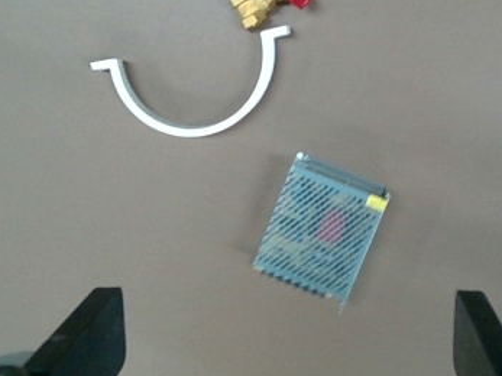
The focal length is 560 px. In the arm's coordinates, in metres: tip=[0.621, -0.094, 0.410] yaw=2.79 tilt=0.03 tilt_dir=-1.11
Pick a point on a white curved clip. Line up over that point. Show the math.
White curved clip: pixel (106, 65)
Going straight down, the gripper lands at: (323, 141)
Offset right in the picture ~ -0.211 m
Offset up in the picture ~ 0.082 m
Picture right, in the arm's axes = (cos(yaw), sin(yaw)) = (cos(2.79), sin(2.79)) = (-0.939, 0.344)
Picture up, in the arm's axes = (-sin(yaw), cos(yaw)) = (-0.344, -0.939)
Move = offset right * picture right + offset up * picture up = -0.211 * (-0.939, 0.344) + 0.082 * (-0.344, -0.939) = (0.170, -0.150) m
Target = tip + move = (0.621, -0.094) + (0.170, -0.150) = (0.791, -0.244) m
Distance to move = sqrt(0.170**2 + (-0.150)**2) = 0.227 m
Lined up already (within 0.02 m)? 0.227 >= 0.02, so no
